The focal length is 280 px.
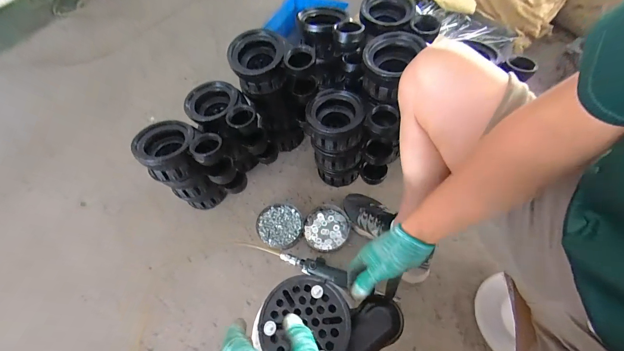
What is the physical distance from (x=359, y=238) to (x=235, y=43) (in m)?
0.612

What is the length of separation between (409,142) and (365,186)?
358mm

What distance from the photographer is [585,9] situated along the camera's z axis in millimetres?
1046

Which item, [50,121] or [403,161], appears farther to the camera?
[50,121]

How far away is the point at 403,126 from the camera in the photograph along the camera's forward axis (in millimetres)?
508

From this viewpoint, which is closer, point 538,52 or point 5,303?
point 5,303

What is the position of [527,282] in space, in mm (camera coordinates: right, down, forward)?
(310, 155, 403)

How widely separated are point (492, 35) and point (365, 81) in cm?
75.1

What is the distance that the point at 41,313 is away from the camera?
2.586ft

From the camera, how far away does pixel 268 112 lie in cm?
81.3

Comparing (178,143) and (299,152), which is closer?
(178,143)

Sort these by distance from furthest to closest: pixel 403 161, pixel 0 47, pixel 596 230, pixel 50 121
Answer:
pixel 0 47 > pixel 50 121 > pixel 403 161 > pixel 596 230

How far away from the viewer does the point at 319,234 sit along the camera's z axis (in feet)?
2.616

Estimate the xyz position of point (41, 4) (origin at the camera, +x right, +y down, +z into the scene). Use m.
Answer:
(-1.413, -0.893, 1.459)

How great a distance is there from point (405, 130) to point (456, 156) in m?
0.100

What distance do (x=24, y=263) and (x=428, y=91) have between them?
1.228 meters

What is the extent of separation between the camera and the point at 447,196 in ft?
1.269

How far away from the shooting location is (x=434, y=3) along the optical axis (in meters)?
1.146

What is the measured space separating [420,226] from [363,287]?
12.4 centimetres

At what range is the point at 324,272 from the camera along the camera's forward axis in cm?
71.9

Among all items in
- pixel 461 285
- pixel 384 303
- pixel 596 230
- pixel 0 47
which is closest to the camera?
pixel 596 230

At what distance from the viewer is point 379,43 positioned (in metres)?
0.670

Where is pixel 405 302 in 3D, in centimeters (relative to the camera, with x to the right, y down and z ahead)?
(23.2, 31.6, 69.5)
